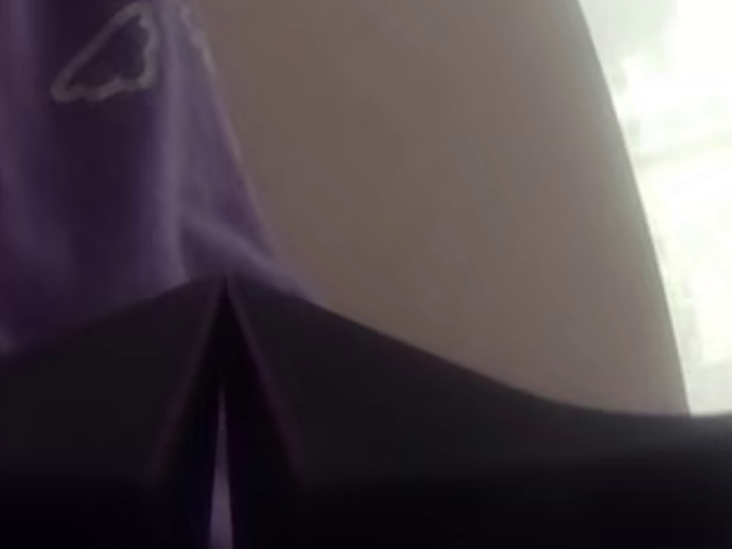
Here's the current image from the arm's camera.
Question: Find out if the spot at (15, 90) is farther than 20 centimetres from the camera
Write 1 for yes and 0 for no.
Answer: 0

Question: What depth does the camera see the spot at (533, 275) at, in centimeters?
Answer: 27.5 centimetres

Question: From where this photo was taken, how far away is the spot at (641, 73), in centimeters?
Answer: 50.1 centimetres

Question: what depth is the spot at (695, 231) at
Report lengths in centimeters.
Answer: 52.7 centimetres

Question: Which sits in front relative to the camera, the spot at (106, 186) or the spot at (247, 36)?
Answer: the spot at (106, 186)

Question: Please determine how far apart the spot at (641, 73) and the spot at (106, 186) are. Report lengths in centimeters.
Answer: 45.7 centimetres

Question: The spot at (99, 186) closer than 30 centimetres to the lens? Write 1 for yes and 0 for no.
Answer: 1

